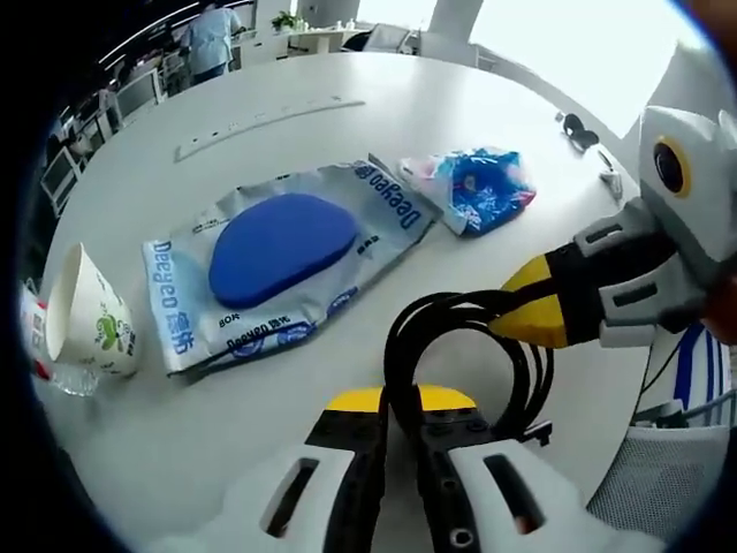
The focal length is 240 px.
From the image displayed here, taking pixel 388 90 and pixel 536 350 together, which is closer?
pixel 536 350

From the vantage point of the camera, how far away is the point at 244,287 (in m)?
0.130

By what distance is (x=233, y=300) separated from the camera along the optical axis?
0.125 m

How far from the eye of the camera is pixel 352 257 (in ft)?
0.531

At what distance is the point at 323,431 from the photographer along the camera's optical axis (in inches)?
2.65

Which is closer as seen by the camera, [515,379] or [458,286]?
[515,379]

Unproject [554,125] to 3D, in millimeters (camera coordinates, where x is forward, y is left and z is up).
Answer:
(586, -578, 564)

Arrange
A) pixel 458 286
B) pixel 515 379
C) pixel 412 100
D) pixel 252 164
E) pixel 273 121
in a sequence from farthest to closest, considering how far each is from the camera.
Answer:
pixel 412 100 → pixel 273 121 → pixel 252 164 → pixel 458 286 → pixel 515 379

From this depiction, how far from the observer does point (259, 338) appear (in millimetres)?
122

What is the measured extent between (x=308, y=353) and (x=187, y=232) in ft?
0.438

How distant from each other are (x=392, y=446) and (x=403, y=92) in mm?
522

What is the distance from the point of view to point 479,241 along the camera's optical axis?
0.200 m

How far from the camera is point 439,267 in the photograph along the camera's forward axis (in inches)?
7.01

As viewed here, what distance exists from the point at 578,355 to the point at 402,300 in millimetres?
170

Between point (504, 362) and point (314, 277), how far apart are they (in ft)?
0.465

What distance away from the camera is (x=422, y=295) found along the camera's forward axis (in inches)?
6.48

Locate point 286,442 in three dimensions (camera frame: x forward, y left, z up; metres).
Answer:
(0.105, 0.059, -0.089)
